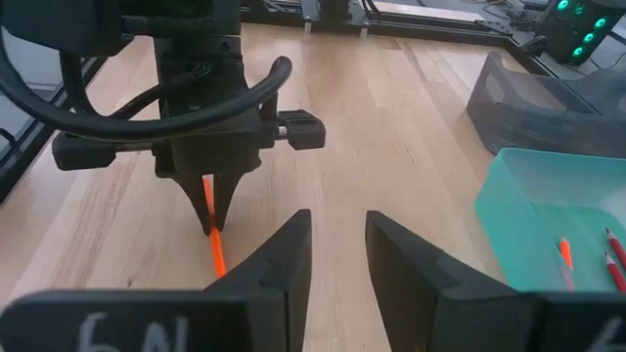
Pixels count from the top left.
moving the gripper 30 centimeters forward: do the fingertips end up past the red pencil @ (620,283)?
yes
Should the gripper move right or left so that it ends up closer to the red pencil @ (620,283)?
right
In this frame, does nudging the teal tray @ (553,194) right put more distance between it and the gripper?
yes
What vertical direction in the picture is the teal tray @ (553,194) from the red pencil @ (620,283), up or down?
up
